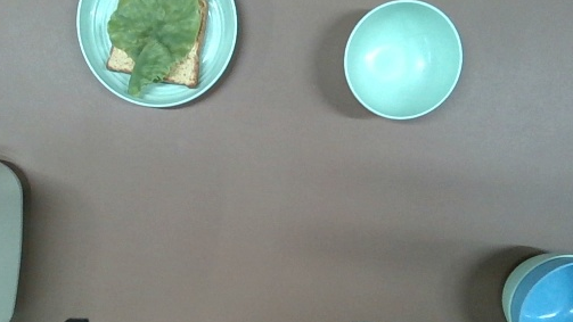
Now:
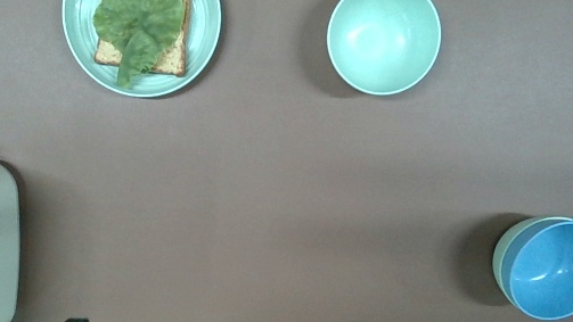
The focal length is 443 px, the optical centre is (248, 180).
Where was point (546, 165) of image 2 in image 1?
[563, 199]
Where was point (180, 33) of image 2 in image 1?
[194, 44]
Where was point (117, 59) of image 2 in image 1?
[130, 67]
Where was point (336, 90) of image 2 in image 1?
[351, 111]
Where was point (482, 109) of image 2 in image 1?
[500, 138]
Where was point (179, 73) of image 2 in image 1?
[191, 84]
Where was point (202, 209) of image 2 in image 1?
[206, 223]
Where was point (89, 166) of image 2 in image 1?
[95, 173]
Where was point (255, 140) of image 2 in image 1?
[265, 156]
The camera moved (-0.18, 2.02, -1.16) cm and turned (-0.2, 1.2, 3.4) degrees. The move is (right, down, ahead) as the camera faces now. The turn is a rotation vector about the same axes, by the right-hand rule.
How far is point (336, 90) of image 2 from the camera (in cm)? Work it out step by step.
Match in image 1: (351, 111)
Lens distortion: small
With the camera's turn undone = (351, 111) rotated by (0.2, -1.2, -3.4) degrees = (337, 104)
Parallax in y = 104 − 90 = 14 px
Pixels from centre = 104 − 180 = -76 px
Depth = (focal length × move down − pixels from centre × move ahead) ÷ parallax = (443 × 2.02 − (-76) × (-1.16)) ÷ 14 = (894.86 − 88.16) ÷ 14 = 806.7 ÷ 14 = 57.6 cm
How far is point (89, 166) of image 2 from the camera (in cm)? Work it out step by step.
Match in image 1: (95, 173)
Lens distortion: small
With the camera's turn undone = (95, 173) rotated by (0.2, -1.2, -3.4) degrees = (84, 181)
Parallax in y = 181 − 166 = 15 px
Pixels from centre = 181 − 180 = 1 px
Depth = (focal length × move down − pixels from centre × move ahead) ÷ parallax = (443 × 2.02 − 1 × (-1.16)) ÷ 15 = (894.86 − (-1.16)) ÷ 15 = 896.02 ÷ 15 = 59.7 cm
